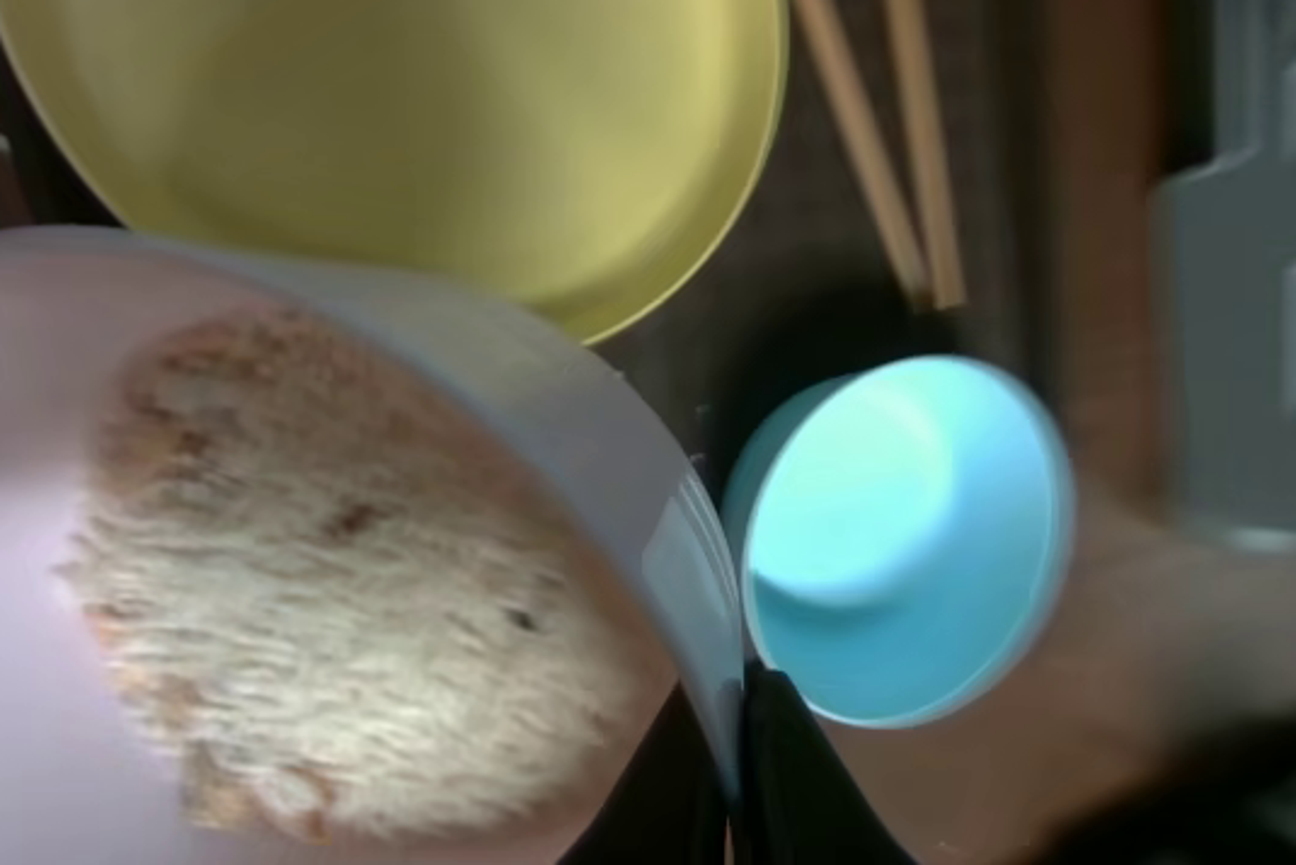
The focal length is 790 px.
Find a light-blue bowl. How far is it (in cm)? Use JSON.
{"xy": [899, 497], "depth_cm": 29.2}
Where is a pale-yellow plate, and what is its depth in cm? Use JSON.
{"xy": [502, 139], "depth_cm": 21.9}
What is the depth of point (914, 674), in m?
0.266
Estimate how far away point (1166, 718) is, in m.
0.385
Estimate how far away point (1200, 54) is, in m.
0.301
